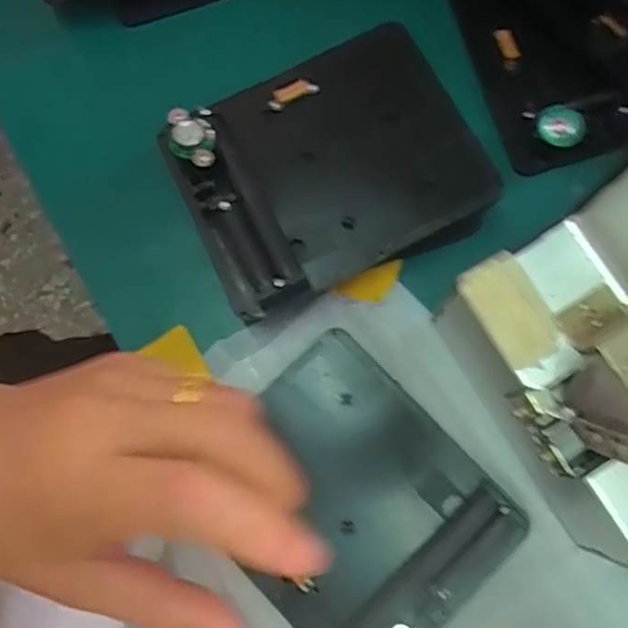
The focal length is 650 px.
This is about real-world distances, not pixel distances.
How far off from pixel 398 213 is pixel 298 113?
0.071m

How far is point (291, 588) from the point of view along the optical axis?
0.965 feet

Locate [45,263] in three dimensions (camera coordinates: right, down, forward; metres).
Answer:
(-0.441, -0.084, 1.101)

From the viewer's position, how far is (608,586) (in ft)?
0.939

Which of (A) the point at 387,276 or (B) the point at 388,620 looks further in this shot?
(A) the point at 387,276

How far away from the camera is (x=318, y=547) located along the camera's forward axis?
0.197 m

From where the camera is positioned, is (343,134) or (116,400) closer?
(116,400)

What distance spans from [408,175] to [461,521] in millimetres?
160

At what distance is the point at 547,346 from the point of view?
23.6 centimetres

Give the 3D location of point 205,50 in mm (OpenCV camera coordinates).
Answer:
(-63, -154, 385)

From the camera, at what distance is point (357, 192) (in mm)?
305

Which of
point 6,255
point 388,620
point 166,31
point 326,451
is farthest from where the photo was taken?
point 6,255

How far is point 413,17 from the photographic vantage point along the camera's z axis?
0.361 metres

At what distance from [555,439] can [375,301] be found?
0.373 ft

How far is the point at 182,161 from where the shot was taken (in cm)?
30.4

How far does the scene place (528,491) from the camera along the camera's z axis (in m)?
0.295

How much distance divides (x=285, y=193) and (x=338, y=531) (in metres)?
0.159

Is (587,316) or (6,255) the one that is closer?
(587,316)

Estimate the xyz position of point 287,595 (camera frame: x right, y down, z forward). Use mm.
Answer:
(-12, 127, 294)

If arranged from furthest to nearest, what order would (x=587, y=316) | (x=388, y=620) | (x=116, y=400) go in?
(x=388, y=620)
(x=587, y=316)
(x=116, y=400)

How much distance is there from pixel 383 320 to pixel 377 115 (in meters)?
0.098

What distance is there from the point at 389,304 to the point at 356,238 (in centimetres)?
3.9

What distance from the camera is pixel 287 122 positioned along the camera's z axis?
316 millimetres
